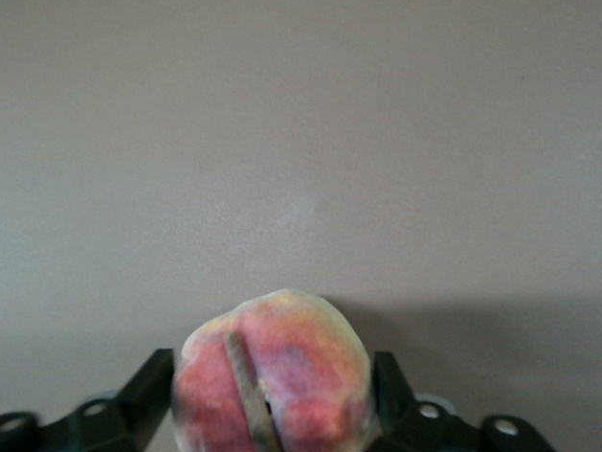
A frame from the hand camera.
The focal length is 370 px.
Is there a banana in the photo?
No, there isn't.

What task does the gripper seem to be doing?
It seems to be grasping a peach-like fruit between its two black fingers, to pick it up or put it down.

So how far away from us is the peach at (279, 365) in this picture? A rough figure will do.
Approx. 126 millimetres.

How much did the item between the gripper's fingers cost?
The photo can't show what it cost, so I can't tell.

